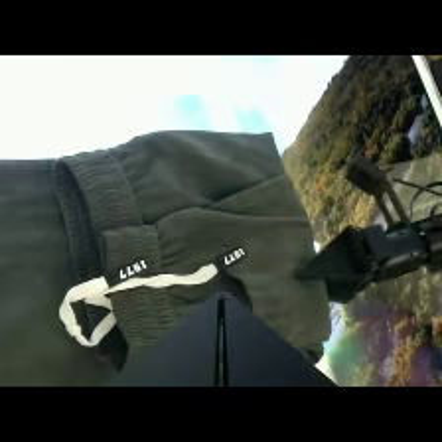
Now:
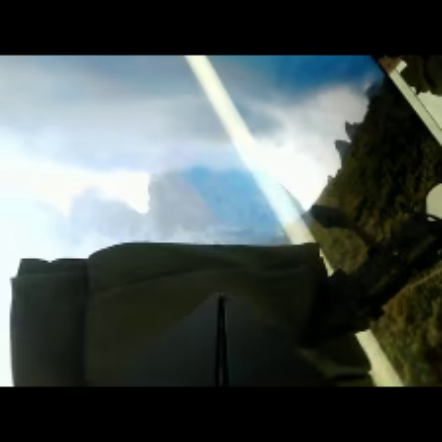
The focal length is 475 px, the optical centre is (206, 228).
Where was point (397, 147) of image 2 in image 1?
[392, 108]
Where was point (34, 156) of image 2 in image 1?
out of view
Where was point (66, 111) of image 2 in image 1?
out of view
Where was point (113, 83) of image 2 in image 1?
out of view
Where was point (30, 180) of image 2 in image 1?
out of view
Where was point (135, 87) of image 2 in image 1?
out of view
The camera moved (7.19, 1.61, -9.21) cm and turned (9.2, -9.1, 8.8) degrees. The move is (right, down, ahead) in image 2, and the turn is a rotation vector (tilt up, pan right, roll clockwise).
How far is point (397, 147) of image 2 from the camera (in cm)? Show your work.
Same point in image 1: (392, 108)
Lens distortion: small
With the camera's turn undone = (392, 108) rotated by (-9.2, 9.1, -8.8) degrees = (461, 147)
Shift in x = 461 - 397 = 64 px
Pixels from centre = 461 - 206 = 255 px
Depth = (focal length · move right - pixels from centre · move ahead) / shift = (475 · 7.19 - 255 · (-9.21)) / 64 = (3415.25 - (-2348.55)) / 64 = 5763.8 / 64 = 90.1 cm
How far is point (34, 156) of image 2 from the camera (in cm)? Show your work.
Same point in image 1: out of view, so can't triangulate
Estimated depth ≈ 63.7 cm
